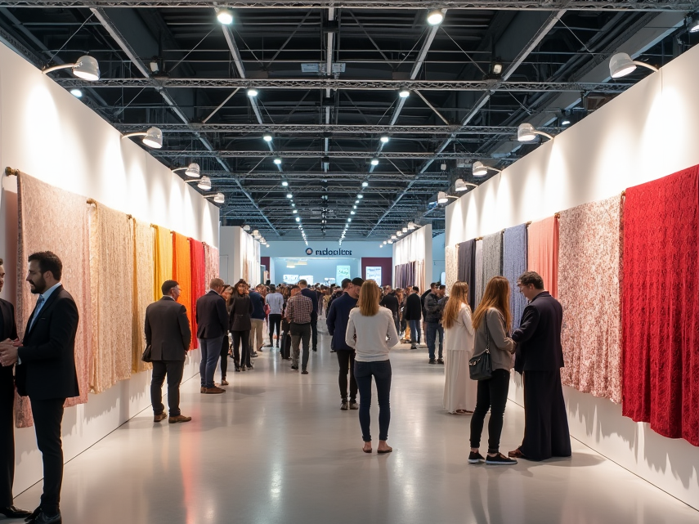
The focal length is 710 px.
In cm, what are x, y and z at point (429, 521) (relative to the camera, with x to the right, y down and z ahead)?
(52, 169, 460)

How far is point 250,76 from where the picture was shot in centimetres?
1275

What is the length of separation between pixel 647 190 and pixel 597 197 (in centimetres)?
142

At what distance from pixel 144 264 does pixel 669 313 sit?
19.2 feet

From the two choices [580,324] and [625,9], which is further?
[625,9]

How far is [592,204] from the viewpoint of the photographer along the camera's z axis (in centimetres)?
691

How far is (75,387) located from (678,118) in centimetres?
468

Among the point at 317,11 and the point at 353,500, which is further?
the point at 317,11

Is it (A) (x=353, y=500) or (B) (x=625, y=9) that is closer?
(A) (x=353, y=500)

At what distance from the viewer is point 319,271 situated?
4402 centimetres

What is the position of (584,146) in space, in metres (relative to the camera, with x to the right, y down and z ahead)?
(2.43, -1.19, 7.51)

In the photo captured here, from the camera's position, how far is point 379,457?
21.0 feet

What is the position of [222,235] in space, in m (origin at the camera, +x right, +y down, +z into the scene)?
(-4.01, -0.85, 22.42)

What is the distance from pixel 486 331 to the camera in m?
6.09

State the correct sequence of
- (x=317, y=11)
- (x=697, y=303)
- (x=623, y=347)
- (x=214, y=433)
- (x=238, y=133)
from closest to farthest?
(x=697, y=303)
(x=623, y=347)
(x=214, y=433)
(x=317, y=11)
(x=238, y=133)

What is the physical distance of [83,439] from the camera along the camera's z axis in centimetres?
656

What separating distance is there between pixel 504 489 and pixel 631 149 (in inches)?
122

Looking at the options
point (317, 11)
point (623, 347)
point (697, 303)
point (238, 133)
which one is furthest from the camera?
point (238, 133)

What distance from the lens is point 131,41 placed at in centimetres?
1077

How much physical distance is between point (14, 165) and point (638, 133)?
5048 millimetres

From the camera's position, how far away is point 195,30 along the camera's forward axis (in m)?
12.0

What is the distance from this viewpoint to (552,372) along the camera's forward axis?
6287mm

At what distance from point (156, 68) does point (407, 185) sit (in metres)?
13.1
